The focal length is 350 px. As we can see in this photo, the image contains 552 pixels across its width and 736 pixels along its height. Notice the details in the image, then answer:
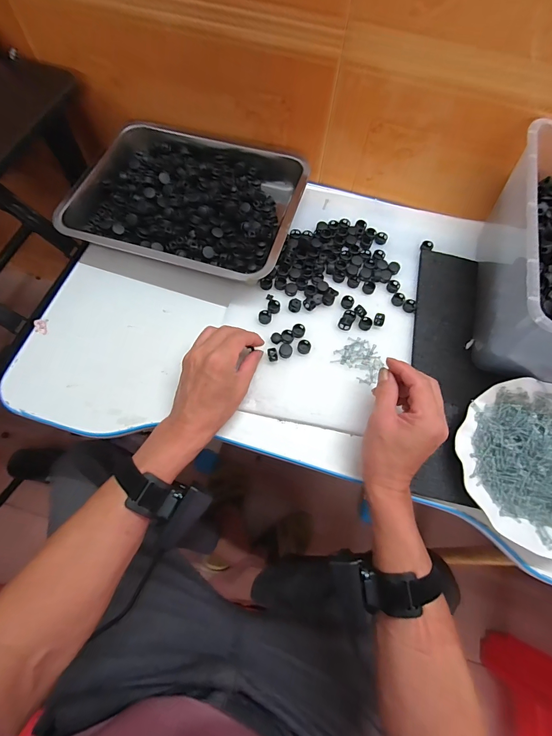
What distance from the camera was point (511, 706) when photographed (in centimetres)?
76.7

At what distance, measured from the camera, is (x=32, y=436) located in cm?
102.6

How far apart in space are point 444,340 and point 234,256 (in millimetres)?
303

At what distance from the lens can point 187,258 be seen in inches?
18.36

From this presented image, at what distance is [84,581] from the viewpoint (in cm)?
30.5

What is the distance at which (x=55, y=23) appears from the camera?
48.9cm

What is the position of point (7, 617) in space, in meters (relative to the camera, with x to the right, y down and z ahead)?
(-0.209, 0.194, 0.270)

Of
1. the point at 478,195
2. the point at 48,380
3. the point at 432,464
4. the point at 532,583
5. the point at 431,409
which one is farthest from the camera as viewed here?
the point at 532,583

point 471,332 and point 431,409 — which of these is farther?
point 471,332

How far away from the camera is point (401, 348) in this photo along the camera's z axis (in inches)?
17.93

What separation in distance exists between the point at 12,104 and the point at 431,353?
0.741 meters

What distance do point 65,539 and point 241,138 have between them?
0.588 m

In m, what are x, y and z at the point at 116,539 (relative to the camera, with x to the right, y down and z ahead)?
(-0.150, 0.161, 0.327)

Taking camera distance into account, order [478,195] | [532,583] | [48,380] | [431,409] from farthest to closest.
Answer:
1. [532,583]
2. [478,195]
3. [48,380]
4. [431,409]

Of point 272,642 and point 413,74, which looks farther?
point 272,642

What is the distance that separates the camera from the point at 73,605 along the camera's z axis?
11.72 inches

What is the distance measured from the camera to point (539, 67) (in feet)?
1.244

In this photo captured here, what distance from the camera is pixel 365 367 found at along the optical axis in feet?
1.451

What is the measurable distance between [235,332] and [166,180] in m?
0.281

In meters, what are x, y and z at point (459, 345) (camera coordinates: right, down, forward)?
(0.235, -0.028, 0.446)

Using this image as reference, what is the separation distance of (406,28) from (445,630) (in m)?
0.615

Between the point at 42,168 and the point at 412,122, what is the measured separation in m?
0.721

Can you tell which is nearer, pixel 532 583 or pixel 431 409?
pixel 431 409
